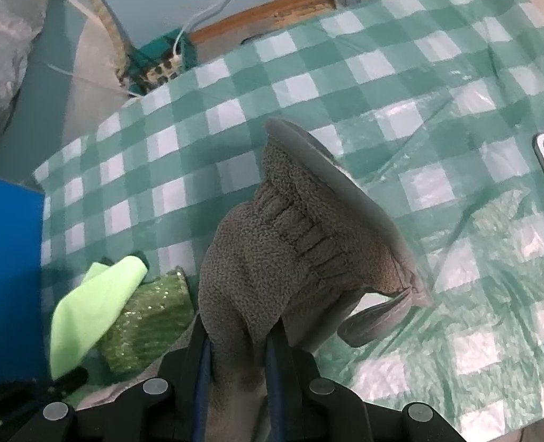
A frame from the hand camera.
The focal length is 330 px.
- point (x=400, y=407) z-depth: 0.188 m
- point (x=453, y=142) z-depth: 0.215 m
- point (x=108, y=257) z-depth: 0.294 m
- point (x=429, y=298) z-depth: 0.196 m
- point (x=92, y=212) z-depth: 0.315 m
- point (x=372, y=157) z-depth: 0.234 m
